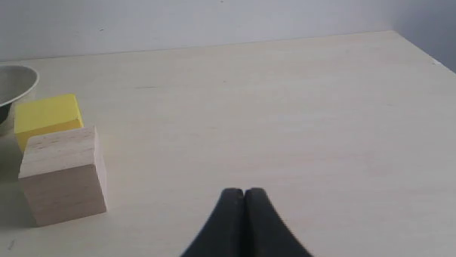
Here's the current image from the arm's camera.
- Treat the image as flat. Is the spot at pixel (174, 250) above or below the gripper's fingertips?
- below
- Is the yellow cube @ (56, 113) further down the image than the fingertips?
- no
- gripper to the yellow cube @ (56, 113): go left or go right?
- left
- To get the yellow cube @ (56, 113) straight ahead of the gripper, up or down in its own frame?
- down
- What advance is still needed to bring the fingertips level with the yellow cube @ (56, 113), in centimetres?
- ~26.5 centimetres
